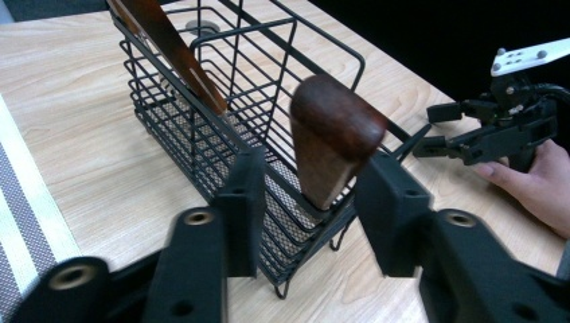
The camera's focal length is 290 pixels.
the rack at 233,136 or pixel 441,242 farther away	rack at 233,136
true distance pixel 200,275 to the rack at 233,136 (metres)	0.095
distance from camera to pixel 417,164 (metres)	0.341
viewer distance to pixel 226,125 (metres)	0.145
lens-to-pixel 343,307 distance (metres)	0.224
